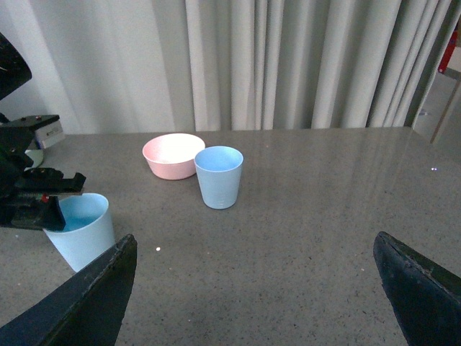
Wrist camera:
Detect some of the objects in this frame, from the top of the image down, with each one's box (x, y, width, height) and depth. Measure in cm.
- white curtain: [0, 0, 461, 133], 64.2 cm
- pink bowl: [143, 133, 62, 47], 60.7 cm

